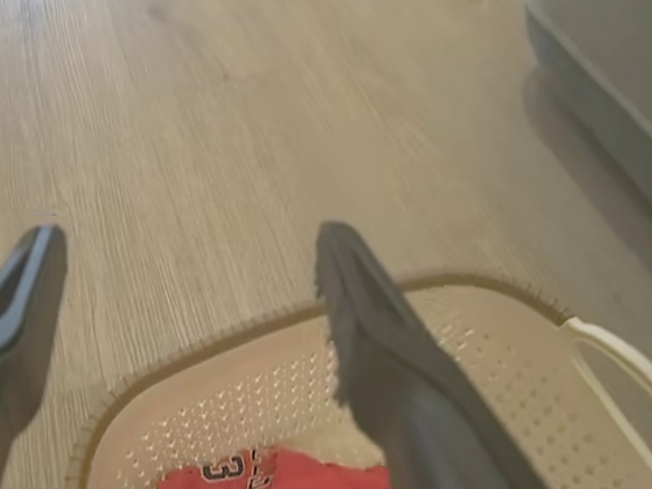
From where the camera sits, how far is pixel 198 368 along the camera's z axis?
36.1 centimetres

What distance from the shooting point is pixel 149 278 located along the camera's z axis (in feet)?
1.828

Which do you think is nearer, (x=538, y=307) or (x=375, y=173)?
(x=538, y=307)

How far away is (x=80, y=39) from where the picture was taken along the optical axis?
73.6 cm

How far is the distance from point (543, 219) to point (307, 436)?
30.2 centimetres

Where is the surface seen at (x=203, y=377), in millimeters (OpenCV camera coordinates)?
(-71, 76, 371)

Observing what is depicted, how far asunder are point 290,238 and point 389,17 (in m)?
0.353

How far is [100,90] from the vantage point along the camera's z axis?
0.686m

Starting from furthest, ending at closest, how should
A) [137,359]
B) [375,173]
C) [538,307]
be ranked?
[375,173], [137,359], [538,307]

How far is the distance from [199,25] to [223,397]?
1.709 feet

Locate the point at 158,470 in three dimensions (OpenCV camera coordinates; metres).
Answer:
(-0.108, 0.144, 0.415)

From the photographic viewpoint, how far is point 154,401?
35.7 centimetres

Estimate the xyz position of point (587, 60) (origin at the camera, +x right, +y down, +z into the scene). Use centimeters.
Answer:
(21.3, -15.3, 55.7)

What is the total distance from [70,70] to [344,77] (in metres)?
0.321

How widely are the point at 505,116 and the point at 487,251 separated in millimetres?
178

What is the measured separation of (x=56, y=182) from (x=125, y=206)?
0.269 feet

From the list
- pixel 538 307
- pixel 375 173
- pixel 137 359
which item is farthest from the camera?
pixel 375 173

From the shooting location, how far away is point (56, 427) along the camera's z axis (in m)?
0.471

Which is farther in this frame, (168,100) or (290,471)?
(168,100)

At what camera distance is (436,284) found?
39.6cm

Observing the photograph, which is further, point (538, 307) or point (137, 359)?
point (137, 359)

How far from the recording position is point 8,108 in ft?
2.181

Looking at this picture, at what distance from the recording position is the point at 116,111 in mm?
671
